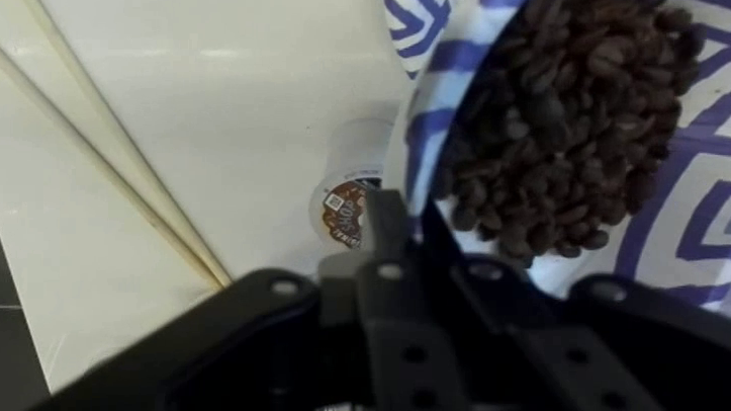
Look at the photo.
| nearer item, the spot at pixel x=471, y=165 vs the coffee pod at pixel x=343, y=211 | The spot at pixel x=471, y=165 |
| the spot at pixel x=607, y=208 farther than the spot at pixel x=56, y=401 by | 121 mm |
| camera-to-spot at pixel x=143, y=165 distance | 342 mm |
